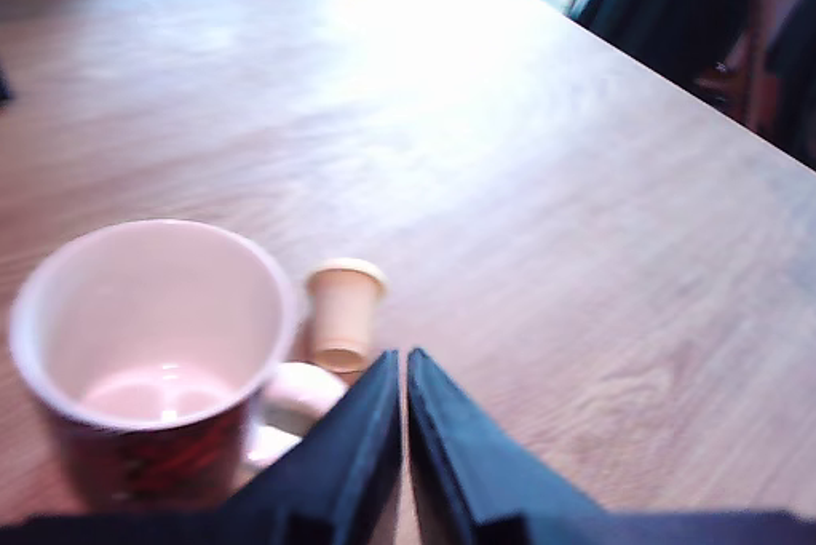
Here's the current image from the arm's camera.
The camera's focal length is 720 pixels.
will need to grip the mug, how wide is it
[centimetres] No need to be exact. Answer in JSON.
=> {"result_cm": 8}
